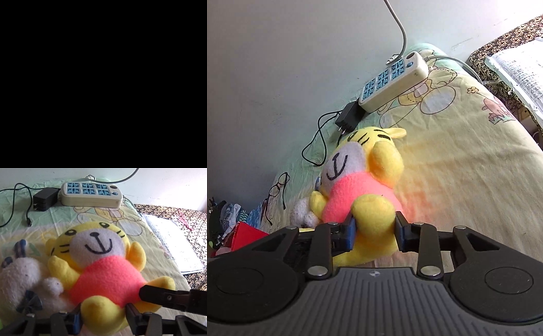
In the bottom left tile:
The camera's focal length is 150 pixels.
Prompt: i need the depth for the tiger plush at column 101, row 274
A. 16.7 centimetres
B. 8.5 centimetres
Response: A

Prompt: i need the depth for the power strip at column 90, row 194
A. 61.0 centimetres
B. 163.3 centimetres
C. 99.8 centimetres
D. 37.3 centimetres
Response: D

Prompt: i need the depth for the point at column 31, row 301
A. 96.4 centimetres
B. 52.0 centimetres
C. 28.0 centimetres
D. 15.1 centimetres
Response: D

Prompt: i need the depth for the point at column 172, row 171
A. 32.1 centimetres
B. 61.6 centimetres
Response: B

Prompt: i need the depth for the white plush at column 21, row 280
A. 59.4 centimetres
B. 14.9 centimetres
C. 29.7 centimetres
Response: B

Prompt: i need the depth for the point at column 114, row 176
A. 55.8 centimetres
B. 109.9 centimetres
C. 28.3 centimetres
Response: A

